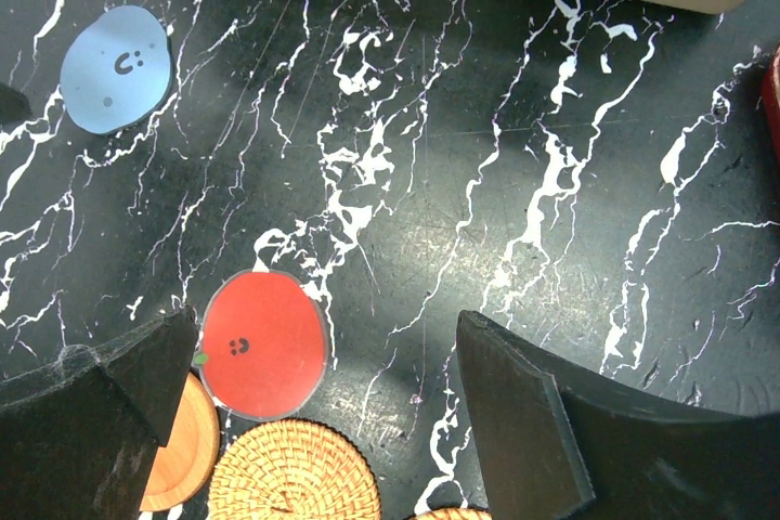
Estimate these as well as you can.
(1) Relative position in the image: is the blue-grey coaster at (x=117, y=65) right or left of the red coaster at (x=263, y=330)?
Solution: Left.
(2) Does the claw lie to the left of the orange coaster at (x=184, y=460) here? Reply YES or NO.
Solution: NO.
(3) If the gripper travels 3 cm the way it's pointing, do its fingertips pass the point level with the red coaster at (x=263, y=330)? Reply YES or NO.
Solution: NO.
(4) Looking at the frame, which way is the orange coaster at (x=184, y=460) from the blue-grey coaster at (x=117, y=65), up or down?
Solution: Down.
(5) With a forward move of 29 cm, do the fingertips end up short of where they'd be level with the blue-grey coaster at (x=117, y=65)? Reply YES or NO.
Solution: NO.
